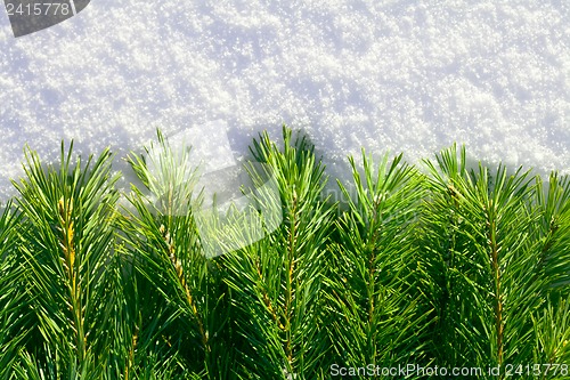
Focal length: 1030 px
The pine sprig at (x=70, y=258): how wide? 7.8 cm
How wide is the pine stem at (x=496, y=281) from the gripper's point of view? 0.5 cm
